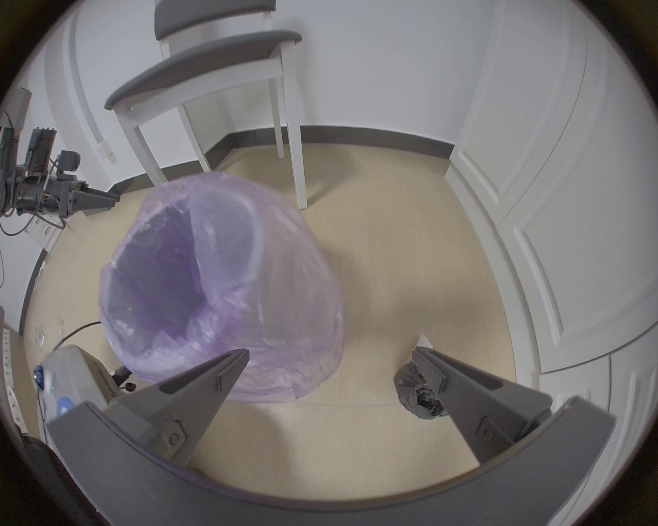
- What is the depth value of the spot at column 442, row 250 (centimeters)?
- About 45.0 cm
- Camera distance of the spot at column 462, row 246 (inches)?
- About 18.1 in
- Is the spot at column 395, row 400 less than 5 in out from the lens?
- No
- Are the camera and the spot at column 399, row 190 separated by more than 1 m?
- No
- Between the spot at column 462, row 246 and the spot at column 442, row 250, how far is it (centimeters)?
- About 8.8 cm
